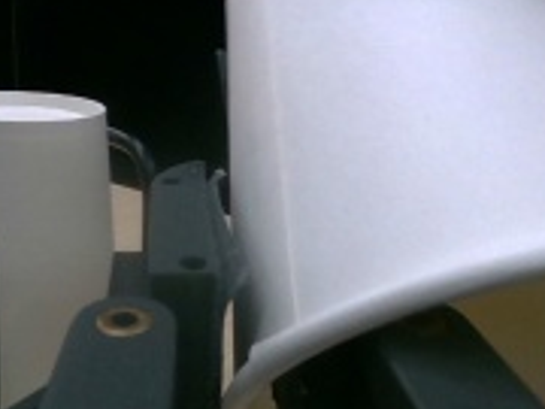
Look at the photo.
How far off is the surface at (95, 65) from whoever took this picture?
A: 1354 mm B: 324 mm C: 158 mm D: 662 mm
A
How far off is the surface at (531, 171) from whoever took this picture?
A: 74 mm B: 52 mm
A
How far off is the surface at (10, 98) from whoever took this picture?
A: 316 mm B: 212 mm
B
How far off is the surface at (343, 116) from whoever took this picture?
A: 153 mm B: 87 mm
B
How far off is the surface at (95, 174) from whoever took this picture?
A: 195 mm B: 110 mm
A
How far off is the surface at (407, 374) from whoever took this picture?
A: 66 mm B: 108 mm
A
how far away is the surface at (492, 252) from the camera in this shot
A: 68 mm B: 33 mm
A
Taking depth into account, what's the distance between the surface at (407, 374) and the surface at (95, 65)?
A: 7843 mm B: 4397 mm C: 1382 mm D: 2465 mm
C
